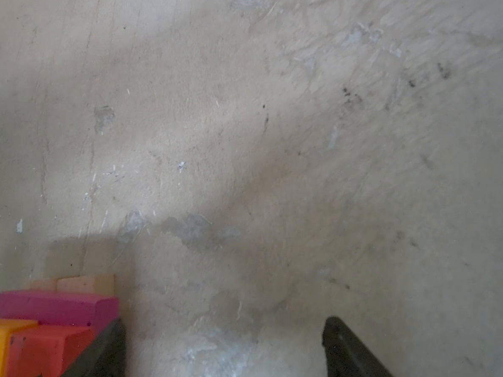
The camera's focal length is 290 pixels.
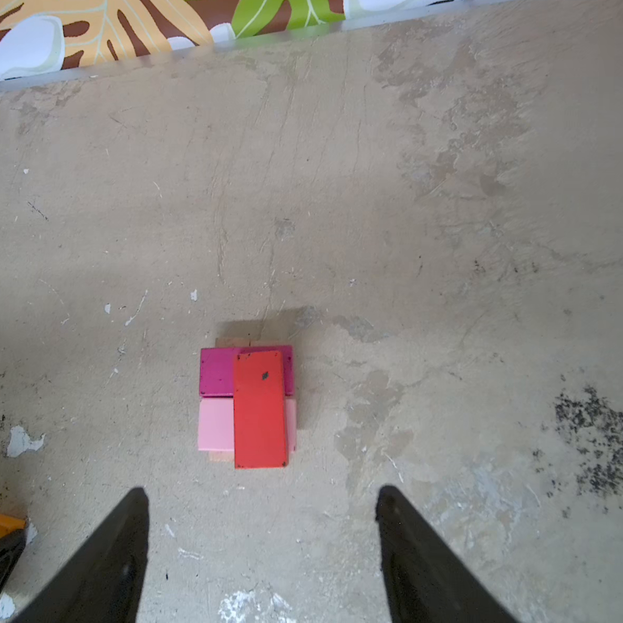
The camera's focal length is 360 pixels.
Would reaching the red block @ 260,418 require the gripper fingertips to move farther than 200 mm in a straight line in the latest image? no
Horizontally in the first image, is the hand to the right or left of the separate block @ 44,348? right
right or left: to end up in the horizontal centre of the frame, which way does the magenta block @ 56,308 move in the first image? right
